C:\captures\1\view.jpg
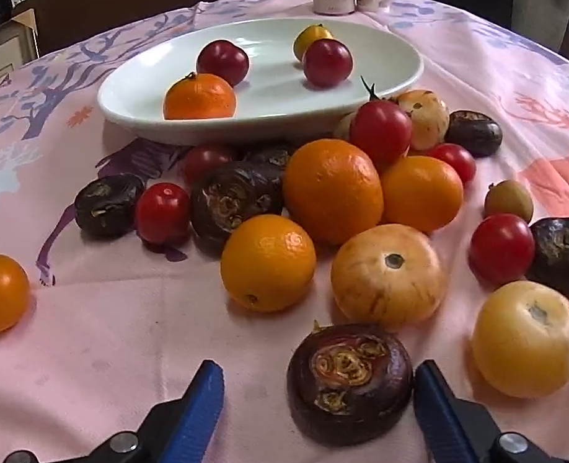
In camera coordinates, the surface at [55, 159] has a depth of 26.8 cm.
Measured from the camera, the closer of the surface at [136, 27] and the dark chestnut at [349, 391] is the dark chestnut at [349, 391].
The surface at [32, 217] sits 21.7 cm from the camera.
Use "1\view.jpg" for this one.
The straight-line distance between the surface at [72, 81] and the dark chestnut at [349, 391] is 48.7 cm.
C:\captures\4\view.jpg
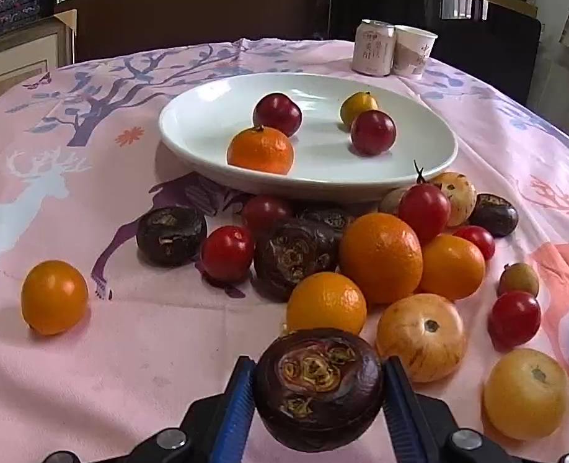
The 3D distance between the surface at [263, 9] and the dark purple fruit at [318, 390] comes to 133.3 cm.
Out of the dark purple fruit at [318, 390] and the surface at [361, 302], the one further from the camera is the surface at [361, 302].
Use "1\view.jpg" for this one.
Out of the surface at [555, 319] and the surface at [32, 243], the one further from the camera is the surface at [32, 243].
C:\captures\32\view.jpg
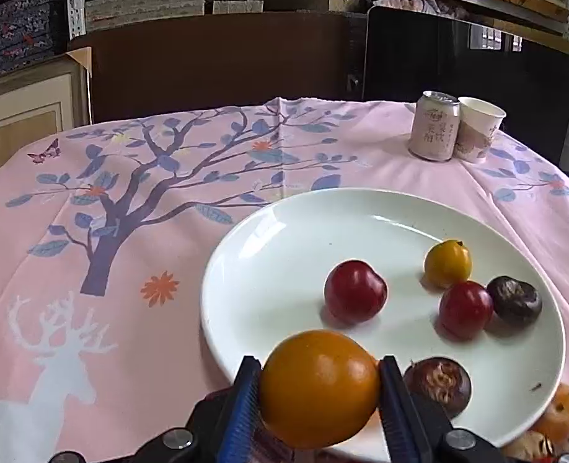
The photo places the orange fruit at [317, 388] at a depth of 9.8 cm.
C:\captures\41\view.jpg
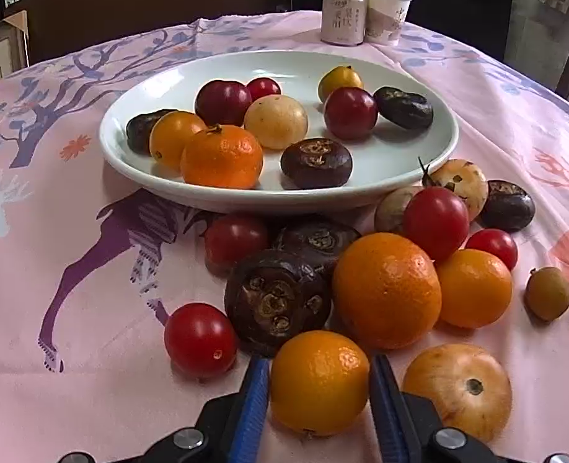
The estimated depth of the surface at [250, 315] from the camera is 14.5 cm.
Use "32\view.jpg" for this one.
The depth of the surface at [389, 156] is 50.2 cm.
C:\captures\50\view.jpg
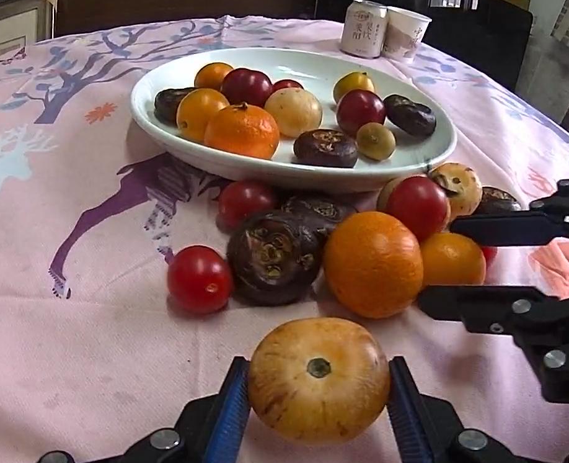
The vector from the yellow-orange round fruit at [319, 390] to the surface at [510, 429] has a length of 9.7 cm.
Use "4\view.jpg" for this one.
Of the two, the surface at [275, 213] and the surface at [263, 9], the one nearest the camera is the surface at [275, 213].
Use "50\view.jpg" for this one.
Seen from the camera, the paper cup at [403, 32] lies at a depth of 51.8 cm.
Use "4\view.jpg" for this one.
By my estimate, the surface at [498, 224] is 24.6 cm from the camera.
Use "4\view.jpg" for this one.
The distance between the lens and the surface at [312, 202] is 23.8 cm.
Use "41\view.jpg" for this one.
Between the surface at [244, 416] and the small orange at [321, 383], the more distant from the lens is the small orange at [321, 383].
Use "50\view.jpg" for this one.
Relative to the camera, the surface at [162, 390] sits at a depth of 13.3 cm.
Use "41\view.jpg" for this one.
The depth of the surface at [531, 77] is 134.6 cm.
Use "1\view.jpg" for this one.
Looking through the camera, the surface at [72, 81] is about 40.7 cm away.
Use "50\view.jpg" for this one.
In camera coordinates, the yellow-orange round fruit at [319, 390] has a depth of 9.9 cm.
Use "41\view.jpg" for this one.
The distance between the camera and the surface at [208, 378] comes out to 14.4 cm.
